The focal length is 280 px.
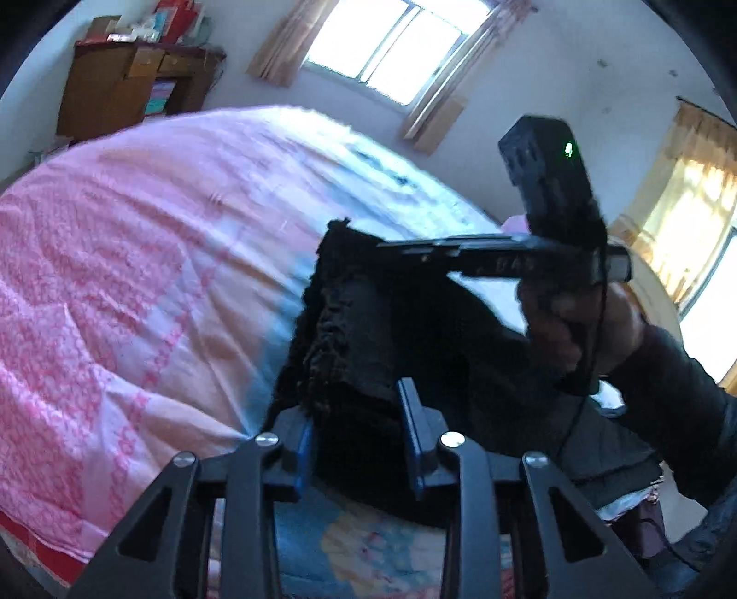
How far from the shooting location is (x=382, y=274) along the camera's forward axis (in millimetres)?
186

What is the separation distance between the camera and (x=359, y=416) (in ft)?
0.361

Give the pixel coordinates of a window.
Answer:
(392, 46)

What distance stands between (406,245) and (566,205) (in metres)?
0.110

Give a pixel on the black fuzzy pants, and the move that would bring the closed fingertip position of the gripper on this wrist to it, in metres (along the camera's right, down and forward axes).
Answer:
(359, 332), offset (0.000, -0.027, 0.005)

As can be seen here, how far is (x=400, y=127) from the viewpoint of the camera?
1.853 meters

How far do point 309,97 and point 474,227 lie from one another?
5.759ft

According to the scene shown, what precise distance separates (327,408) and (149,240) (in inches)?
6.07

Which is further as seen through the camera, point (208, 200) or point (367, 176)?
point (367, 176)

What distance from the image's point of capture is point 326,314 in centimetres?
13.4

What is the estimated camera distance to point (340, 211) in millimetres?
330

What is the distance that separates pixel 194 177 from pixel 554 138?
0.280 m

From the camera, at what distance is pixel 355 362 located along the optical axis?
119 millimetres

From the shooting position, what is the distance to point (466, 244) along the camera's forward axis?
14.8cm

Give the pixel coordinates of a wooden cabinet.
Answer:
(125, 83)

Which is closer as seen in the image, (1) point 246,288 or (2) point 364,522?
(2) point 364,522

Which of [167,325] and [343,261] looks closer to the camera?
[167,325]

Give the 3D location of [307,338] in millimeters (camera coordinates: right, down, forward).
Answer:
(-26, 12, 140)

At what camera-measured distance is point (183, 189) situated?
0.602ft

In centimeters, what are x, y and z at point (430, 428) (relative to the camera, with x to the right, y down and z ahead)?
(2.3, 3.6, 8.4)
